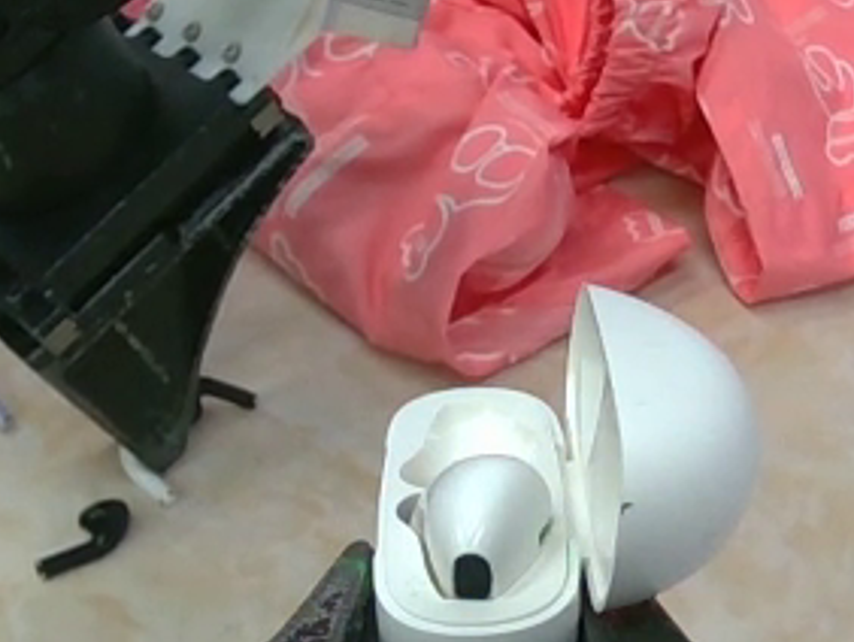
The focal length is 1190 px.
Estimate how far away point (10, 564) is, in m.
0.35
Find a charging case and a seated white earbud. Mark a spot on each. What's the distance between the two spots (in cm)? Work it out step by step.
Charging case: at (652, 458), depth ≈ 10.8 cm
Seated white earbud: at (483, 519), depth ≈ 11.4 cm
Offset in the image plane ≈ 1.7 cm
Depth offset = 11.4 - 10.8 = 0.6 cm
Total distance = √(offset in the image plane² + depth offset²) = √(1.7² + 0.6²) = 1.8 cm
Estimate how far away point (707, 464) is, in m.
0.11
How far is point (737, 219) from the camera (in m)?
0.49
